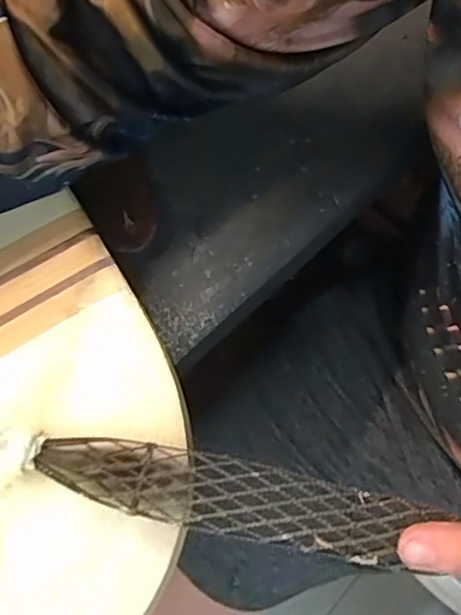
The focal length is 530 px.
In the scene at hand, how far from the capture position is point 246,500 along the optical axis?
0.252 metres

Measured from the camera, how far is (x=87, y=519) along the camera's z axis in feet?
0.856

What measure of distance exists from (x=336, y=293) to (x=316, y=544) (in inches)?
10.95

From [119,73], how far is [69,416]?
0.168 meters

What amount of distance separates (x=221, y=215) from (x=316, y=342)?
0.180 m

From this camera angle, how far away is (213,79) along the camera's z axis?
0.266 metres

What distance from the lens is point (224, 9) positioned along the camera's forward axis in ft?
0.726

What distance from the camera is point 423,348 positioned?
381 millimetres

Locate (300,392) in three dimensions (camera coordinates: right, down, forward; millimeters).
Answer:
(60, 66, 458)

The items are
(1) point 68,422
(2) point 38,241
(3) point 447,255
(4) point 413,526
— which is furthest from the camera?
(3) point 447,255

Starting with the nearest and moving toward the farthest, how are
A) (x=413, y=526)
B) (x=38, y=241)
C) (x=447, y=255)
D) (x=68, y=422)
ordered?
(x=413, y=526) < (x=68, y=422) < (x=38, y=241) < (x=447, y=255)

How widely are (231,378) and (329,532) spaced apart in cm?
23.5

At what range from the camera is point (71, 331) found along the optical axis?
11.13 inches

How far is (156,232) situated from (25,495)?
0.476 feet

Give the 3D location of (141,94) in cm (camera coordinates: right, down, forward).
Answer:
(-4.8, -11.5, 27.9)

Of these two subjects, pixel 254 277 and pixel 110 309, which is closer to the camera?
pixel 110 309

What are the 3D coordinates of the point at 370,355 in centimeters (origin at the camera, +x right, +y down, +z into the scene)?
(11.9, 3.8, 45.2)

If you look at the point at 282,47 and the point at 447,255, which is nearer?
the point at 282,47

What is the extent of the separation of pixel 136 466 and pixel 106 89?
0.575 ft

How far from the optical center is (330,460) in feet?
1.436

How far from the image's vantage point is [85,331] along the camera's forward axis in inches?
11.14

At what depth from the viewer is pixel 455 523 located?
23.9cm

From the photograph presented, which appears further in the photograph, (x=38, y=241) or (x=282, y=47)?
(x=38, y=241)
